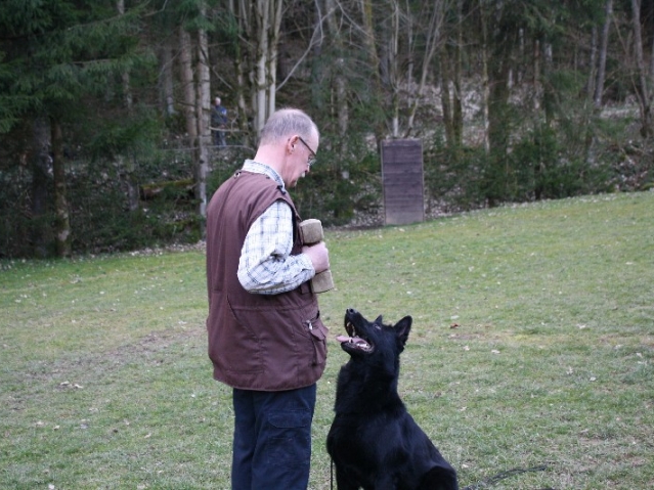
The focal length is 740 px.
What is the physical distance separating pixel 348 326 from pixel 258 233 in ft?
3.01

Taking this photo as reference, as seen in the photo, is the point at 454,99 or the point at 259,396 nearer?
the point at 259,396

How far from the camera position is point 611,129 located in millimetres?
21783

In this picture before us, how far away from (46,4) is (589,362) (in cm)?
1334

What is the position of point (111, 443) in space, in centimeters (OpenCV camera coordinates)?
(-162, 149, 549)

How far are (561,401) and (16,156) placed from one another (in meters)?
14.4

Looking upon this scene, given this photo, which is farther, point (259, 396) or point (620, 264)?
point (620, 264)

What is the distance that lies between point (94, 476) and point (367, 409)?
227cm

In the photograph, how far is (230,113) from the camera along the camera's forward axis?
2410 centimetres

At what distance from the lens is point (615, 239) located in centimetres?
1268

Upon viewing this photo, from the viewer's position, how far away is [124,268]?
14570mm

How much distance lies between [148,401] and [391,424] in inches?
132

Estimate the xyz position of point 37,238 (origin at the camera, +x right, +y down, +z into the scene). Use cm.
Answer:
(-671, -14, 1691)

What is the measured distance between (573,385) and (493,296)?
3657mm

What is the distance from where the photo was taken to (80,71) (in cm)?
1520

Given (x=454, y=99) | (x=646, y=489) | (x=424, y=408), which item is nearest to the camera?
(x=646, y=489)

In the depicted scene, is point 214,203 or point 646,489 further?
point 646,489

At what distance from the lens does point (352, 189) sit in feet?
64.4

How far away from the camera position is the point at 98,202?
17.3m

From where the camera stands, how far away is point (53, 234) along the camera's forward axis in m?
16.8

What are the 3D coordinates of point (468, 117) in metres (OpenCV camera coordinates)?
(4.43, -4.01, 23.16)

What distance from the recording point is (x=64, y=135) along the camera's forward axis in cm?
1662

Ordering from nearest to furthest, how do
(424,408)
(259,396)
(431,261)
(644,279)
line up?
1. (259,396)
2. (424,408)
3. (644,279)
4. (431,261)
